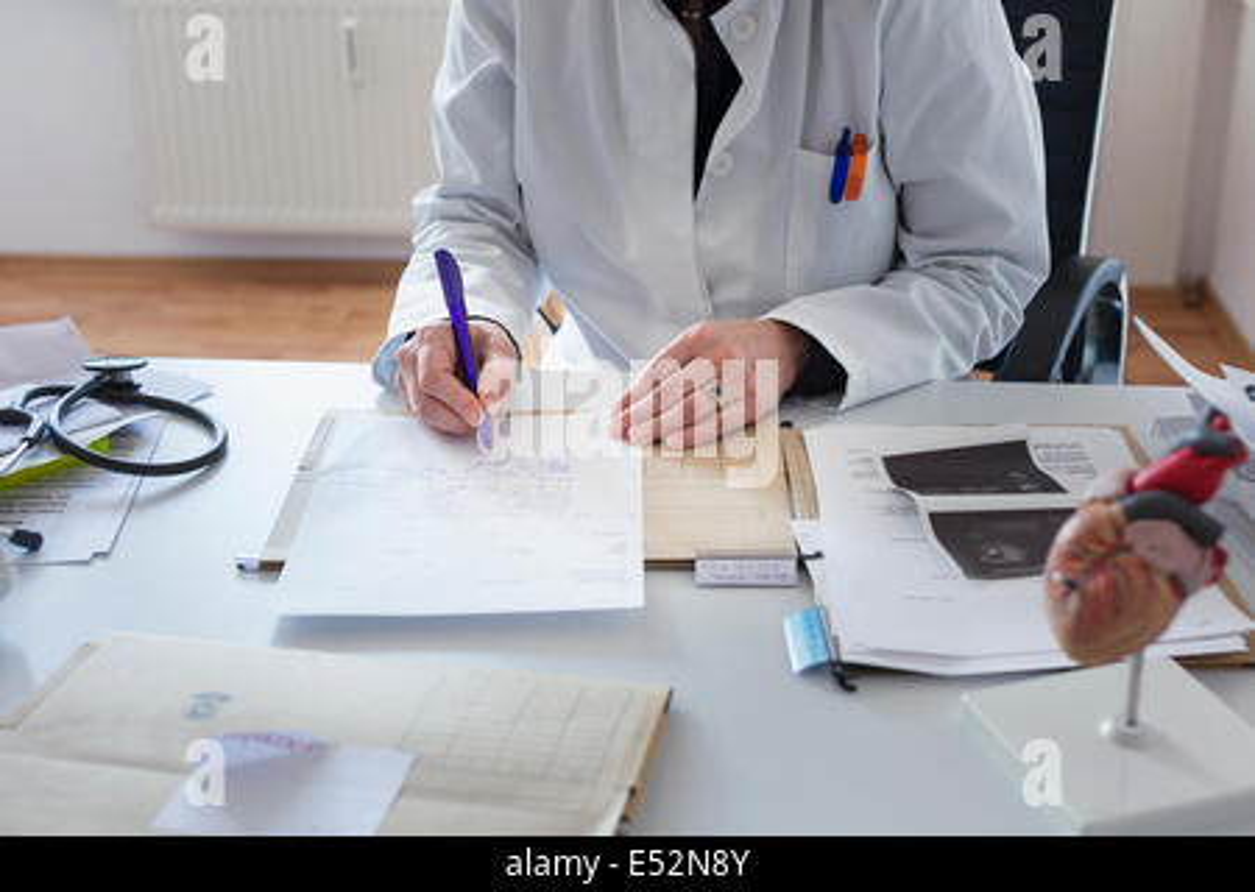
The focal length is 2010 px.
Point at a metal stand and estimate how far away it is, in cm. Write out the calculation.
Pixel: (1130, 709)
Opposite edges: (1122, 745), (1139, 650)
Size in pixels = sqrt((1139 - 1122)^2 + (745 - 650)^2) = 97 px
True size ≈ 4.7 cm
Depth = focal length * true size / size in pixels = 2010 * 4.7 / 97 = 97.4 cm
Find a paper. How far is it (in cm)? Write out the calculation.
Pixel: (467, 522)
Opposite edges: (297, 531), (640, 517)
Size in pixels = sqrt((640 - 297)^2 + (531 - 517)^2) = 343 px
True size ≈ 19.7 cm
Depth = focal length * true size / size in pixels = 2010 * 19.7 / 343 = 115.4 cm
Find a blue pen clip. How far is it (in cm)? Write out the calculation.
Pixel: (840, 168)
Opposite edges: (835, 202), (849, 129)
Size in pixels = sqrt((849 - 835)^2 + (202 - 129)^2) = 74 px
True size ≈ 5.2 cm
Depth = focal length * true size / size in pixels = 2010 * 5.2 / 74 = 141.2 cm
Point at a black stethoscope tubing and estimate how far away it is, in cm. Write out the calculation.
Pixel: (124, 400)
Opposite edges: (23, 400), (224, 450)
Size in pixels = sqrt((224 - 23)^2 + (450 - 400)^2) = 207 px
True size ≈ 13.4 cm
Depth = focal length * true size / size in pixels = 2010 * 13.4 / 207 = 130.1 cm
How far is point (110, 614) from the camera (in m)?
1.097
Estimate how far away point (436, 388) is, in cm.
126.7
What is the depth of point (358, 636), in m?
1.078
